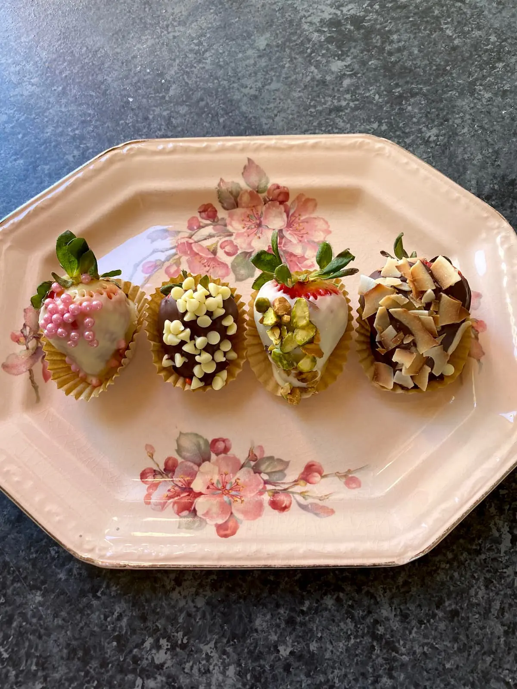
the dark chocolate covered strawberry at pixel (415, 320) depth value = 29cm
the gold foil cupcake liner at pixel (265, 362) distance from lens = 31cm
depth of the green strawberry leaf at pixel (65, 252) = 30cm
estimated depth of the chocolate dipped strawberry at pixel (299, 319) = 28cm
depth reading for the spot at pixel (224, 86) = 39cm
